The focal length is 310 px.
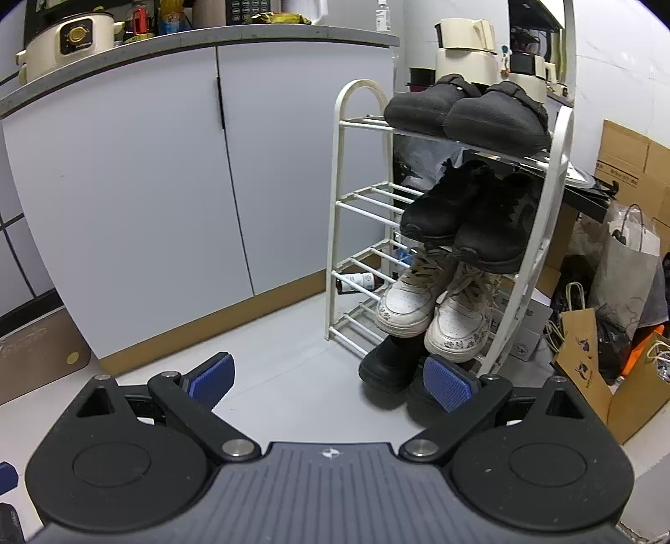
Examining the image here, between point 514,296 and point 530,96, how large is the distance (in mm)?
1177

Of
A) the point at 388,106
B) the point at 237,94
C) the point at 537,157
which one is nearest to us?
the point at 537,157

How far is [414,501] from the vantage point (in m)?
0.039

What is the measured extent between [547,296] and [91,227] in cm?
118.6

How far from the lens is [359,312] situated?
2.945 feet

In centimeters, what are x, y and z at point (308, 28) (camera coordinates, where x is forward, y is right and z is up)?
(52.9, -5.4, 57.7)

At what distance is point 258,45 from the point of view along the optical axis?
50.7 cm

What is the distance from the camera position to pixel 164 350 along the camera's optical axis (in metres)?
0.754

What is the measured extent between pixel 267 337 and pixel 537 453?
84.0cm

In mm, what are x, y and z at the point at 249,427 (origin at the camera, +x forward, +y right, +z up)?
(618, -183, -322)

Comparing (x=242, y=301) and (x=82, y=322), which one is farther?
(x=242, y=301)

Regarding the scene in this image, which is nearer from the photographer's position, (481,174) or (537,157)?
(537,157)

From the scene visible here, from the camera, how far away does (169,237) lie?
623 millimetres

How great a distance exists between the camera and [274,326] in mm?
881

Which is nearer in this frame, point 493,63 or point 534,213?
point 534,213

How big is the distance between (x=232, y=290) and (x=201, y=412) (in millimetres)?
768

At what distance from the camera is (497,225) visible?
39.5 cm

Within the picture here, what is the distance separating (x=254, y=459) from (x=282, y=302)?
2.887 feet

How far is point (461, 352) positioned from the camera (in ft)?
1.501

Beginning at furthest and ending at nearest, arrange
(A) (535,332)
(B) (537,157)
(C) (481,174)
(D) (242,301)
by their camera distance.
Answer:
(D) (242,301), (A) (535,332), (C) (481,174), (B) (537,157)

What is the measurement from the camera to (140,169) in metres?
0.514

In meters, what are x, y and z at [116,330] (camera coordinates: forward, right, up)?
(0.639, -0.544, -0.121)

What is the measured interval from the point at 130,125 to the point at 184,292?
42.1cm
